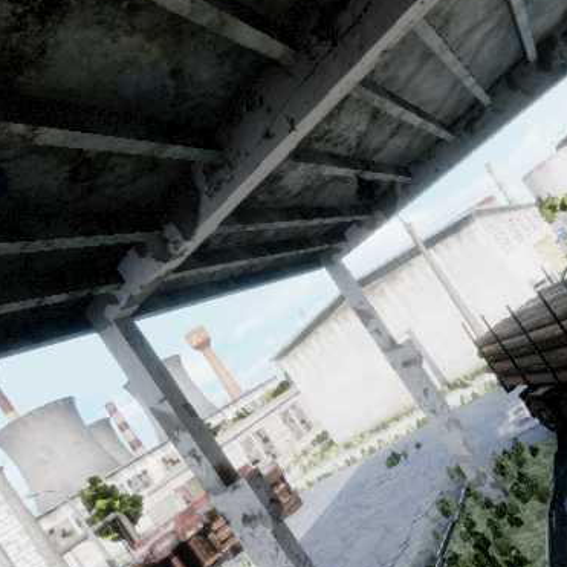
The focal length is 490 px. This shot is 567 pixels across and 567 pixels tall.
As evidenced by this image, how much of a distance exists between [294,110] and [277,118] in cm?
20

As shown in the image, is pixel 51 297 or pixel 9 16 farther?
pixel 51 297

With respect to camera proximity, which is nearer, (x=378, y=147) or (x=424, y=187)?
(x=378, y=147)

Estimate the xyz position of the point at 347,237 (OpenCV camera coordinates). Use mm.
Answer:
(1712, -1118, 12592)

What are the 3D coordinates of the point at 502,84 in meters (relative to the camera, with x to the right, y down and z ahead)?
(4.63, -4.13, 10.22)

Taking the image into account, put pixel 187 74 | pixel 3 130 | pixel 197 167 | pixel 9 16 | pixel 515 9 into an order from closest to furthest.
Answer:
pixel 9 16
pixel 3 130
pixel 187 74
pixel 197 167
pixel 515 9

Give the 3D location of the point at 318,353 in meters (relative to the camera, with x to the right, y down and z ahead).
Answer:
(2.54, 4.87, 32.90)

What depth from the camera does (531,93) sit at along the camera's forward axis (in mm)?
9941

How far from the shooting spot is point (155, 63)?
4480mm

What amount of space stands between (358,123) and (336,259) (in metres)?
5.32

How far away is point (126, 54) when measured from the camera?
4.24 meters

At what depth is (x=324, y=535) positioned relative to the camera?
18.2 metres

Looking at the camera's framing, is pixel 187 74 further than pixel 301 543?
No

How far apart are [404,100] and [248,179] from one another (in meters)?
3.97

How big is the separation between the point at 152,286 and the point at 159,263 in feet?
1.69

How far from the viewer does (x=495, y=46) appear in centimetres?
878

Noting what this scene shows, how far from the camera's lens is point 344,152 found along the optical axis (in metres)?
8.47

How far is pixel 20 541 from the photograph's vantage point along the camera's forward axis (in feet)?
68.4

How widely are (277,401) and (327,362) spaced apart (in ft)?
65.7

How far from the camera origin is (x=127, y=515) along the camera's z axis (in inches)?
1871

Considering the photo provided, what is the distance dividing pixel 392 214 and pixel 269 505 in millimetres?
7787

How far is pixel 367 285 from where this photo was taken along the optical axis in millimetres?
30261

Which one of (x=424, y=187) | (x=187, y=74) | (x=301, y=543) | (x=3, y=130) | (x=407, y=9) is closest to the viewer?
(x=3, y=130)
